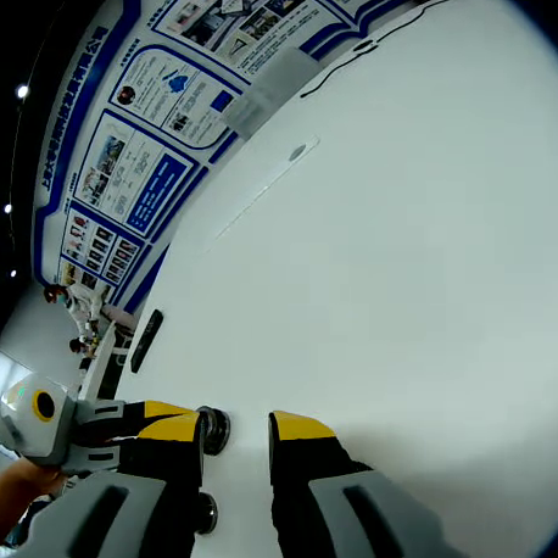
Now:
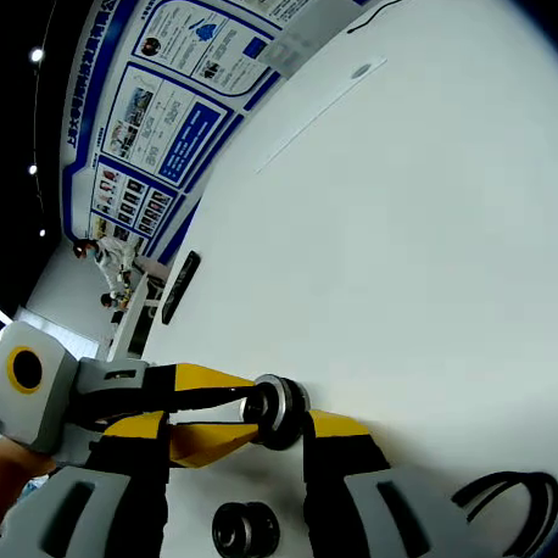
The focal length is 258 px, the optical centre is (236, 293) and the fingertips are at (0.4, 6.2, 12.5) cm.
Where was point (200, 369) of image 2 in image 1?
[161, 404]
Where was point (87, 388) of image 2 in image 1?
[83, 419]
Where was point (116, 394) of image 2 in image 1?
[105, 422]
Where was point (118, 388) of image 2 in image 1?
[106, 418]
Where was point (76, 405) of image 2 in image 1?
[75, 431]
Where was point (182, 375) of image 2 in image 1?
[148, 408]
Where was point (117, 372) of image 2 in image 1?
[104, 408]
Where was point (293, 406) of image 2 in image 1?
[221, 425]
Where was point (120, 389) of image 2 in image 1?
[107, 419]
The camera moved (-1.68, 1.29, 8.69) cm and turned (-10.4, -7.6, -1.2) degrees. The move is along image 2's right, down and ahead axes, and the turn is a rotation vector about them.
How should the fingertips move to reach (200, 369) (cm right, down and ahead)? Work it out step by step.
In image 1: (161, 404)
Lens distortion: too large to triangulate
Depth by eye ≈ 15.1 cm
Right of the camera ≈ -2.2 cm
Down from the camera ≈ 4.6 cm
Offset = (right, down, depth) - fingertips = (-2.2, 4.6, 15.1) - (0.4, 6.2, 12.5) = (-2.6, -1.6, 2.6) cm
Between the fingers? no
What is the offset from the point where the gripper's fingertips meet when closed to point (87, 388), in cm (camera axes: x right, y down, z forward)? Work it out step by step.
In image 1: (83, 419)
Lens distortion: too large to triangulate
Depth by eye ≈ 14.4 cm
Right of the camera ≈ -10.0 cm
Down from the camera ≈ 6.4 cm
Offset = (right, down, depth) - fingertips = (-10.0, 6.4, 14.4) - (0.4, 6.2, 12.5) = (-10.4, 0.2, 1.9) cm
Between the fingers? no
